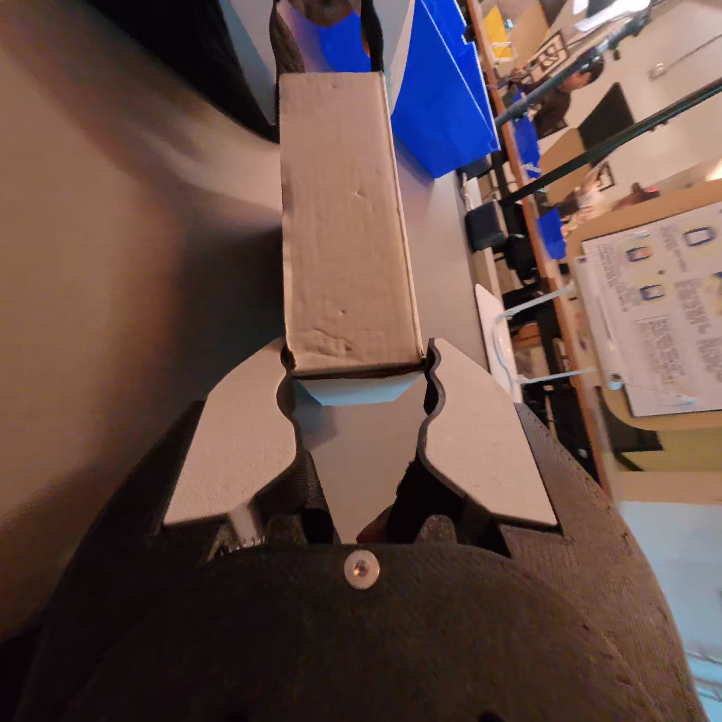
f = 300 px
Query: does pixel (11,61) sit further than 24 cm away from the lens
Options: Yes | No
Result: No
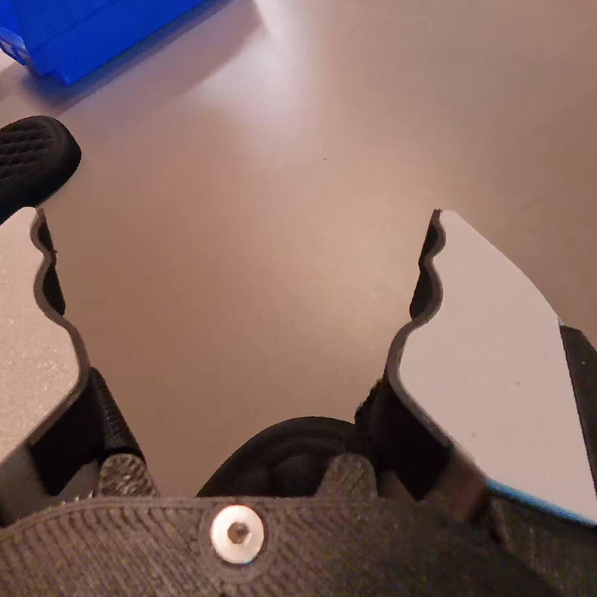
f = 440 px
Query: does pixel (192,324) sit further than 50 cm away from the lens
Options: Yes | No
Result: No
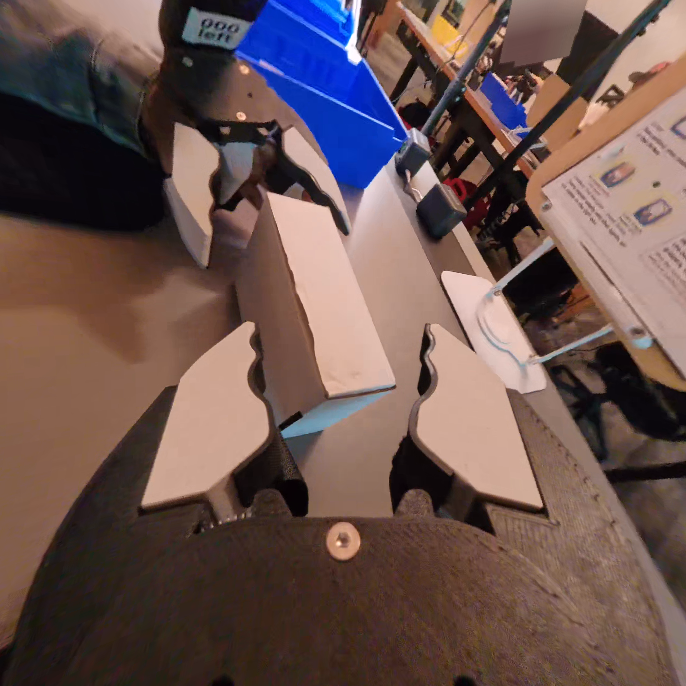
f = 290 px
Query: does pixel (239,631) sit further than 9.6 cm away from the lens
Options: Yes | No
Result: No
